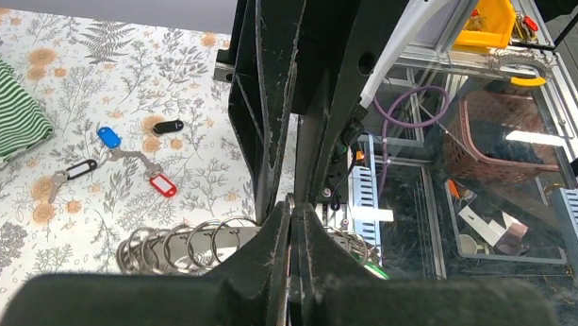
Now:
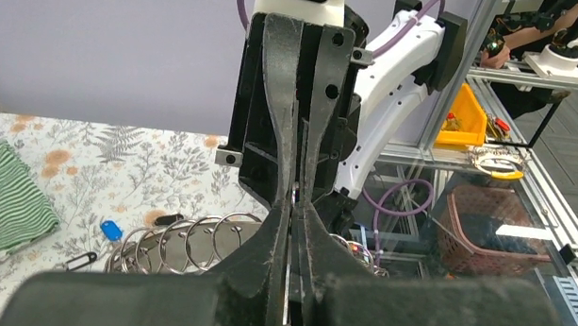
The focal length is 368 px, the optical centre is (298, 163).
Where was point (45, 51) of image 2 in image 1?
out of view
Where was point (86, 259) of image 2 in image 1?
[86, 166]
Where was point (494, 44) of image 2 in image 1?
out of view
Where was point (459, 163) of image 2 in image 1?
[478, 68]
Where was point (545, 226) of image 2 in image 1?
[560, 136]
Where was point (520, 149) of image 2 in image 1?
[545, 53]
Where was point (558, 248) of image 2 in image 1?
[570, 160]
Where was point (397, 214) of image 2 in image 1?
[406, 125]
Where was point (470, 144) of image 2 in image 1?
[492, 46]
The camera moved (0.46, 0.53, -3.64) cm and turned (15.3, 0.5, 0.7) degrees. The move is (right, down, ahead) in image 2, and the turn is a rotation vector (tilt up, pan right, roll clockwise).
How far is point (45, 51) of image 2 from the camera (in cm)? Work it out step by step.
In image 1: out of view, so can't triangulate
Depth ≈ 74.9 cm
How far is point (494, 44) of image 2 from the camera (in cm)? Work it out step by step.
In image 1: out of view, so can't triangulate
Depth ≈ 118.1 cm
